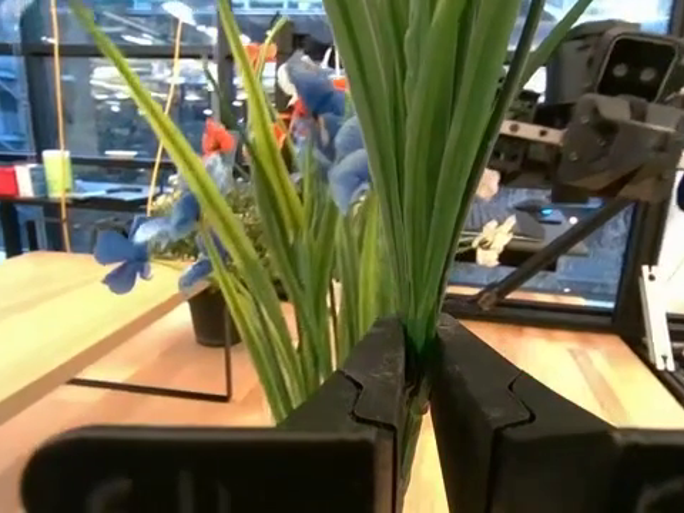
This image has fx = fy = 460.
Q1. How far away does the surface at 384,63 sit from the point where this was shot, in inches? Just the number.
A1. 3.7

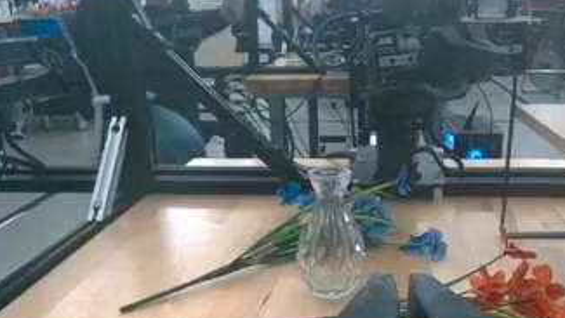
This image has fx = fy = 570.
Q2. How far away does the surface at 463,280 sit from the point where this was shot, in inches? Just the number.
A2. 19.6

